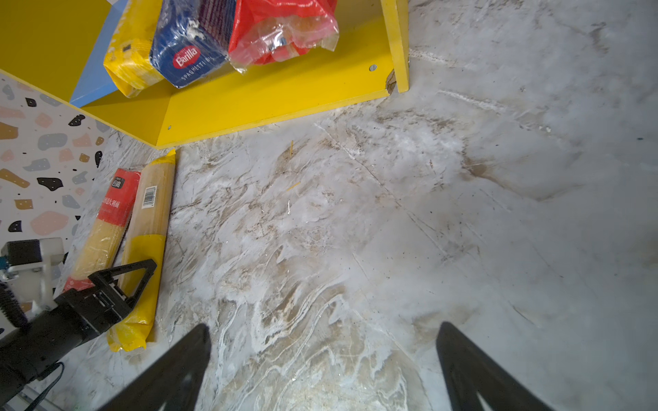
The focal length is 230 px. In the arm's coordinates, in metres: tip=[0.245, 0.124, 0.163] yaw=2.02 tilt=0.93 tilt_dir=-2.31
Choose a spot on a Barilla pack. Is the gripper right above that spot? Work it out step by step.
Barilla pack: pixel (195, 23)
Spot straight below the gripper: (392, 313)
Error right in the image ≈ -0.081 m
Error up in the image ≈ 0.184 m
Image right, in the arm's axes = (cos(yaw), sin(yaw)) = (cos(2.02), sin(2.02)) = (-0.434, 0.901)
Image up, in the arm's axes = (-sin(yaw), cos(yaw)) = (-0.901, -0.434)
Move = error right * image right + error up * image up = -0.081 * (-0.434, 0.901) + 0.184 * (-0.901, -0.434) = (-0.131, -0.153) m
New position = tip + move = (0.245, 0.124) + (-0.131, -0.153) = (0.114, -0.029) m
Distance to move = sqrt((-0.131)^2 + (-0.153)^2) = 0.201 m
Lined up (within 0.02 m)? 0.201 >= 0.02, so no
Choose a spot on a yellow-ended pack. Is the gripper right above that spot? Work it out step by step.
Yellow-ended pack: pixel (126, 63)
Spot straight below the gripper: (392, 313)
Error right in the image ≈ -0.184 m
Error up in the image ≈ 0.205 m
Image right, in the arm's axes = (cos(yaw), sin(yaw)) = (cos(2.02), sin(2.02)) = (-0.434, 0.901)
Image up, in the arm's axes = (-sin(yaw), cos(yaw)) = (-0.901, -0.434)
Move = error right * image right + error up * image up = -0.184 * (-0.434, 0.901) + 0.205 * (-0.901, -0.434) = (-0.105, -0.255) m
New position = tip + move = (0.245, 0.124) + (-0.105, -0.255) = (0.140, -0.131) m
Distance to move = sqrt((-0.105)^2 + (-0.255)^2) = 0.276 m
Lined up (within 0.02 m)? 0.276 >= 0.02, so no
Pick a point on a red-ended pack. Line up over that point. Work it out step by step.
Red-ended pack: pixel (277, 27)
Spot straight below the gripper: (392, 313)
Error right in the image ≈ -0.026 m
Error up in the image ≈ 0.175 m
Image right, in the arm's axes = (cos(yaw), sin(yaw)) = (cos(2.02), sin(2.02)) = (-0.434, 0.901)
Image up, in the arm's axes = (-sin(yaw), cos(yaw)) = (-0.901, -0.434)
Move = error right * image right + error up * image up = -0.026 * (-0.434, 0.901) + 0.175 * (-0.901, -0.434) = (-0.146, -0.099) m
New position = tip + move = (0.245, 0.124) + (-0.146, -0.099) = (0.099, 0.025) m
Distance to move = sqrt((-0.146)^2 + (-0.099)^2) = 0.176 m
Lined up before the move (within 0.02 m)? 0.176 >= 0.02, so no
